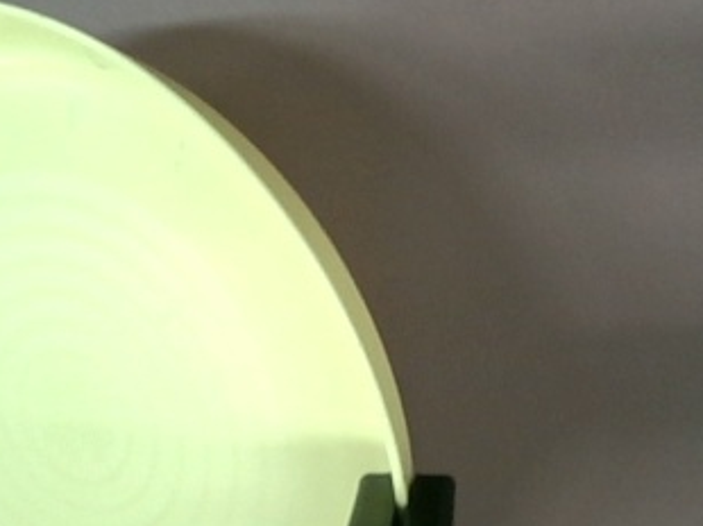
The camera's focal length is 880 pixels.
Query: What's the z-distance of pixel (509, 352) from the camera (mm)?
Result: about 244 mm
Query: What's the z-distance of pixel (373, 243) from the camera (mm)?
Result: about 241 mm
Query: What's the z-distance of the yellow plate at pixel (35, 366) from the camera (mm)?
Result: about 219 mm
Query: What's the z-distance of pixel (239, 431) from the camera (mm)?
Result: about 198 mm
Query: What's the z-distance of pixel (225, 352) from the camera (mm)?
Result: about 193 mm
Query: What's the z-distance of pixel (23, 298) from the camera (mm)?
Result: about 213 mm
